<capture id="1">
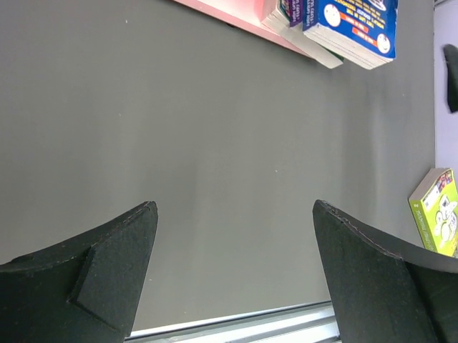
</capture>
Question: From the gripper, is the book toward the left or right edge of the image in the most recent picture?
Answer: right

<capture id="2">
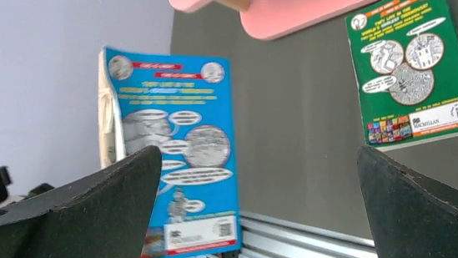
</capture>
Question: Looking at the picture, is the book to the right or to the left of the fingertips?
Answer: right

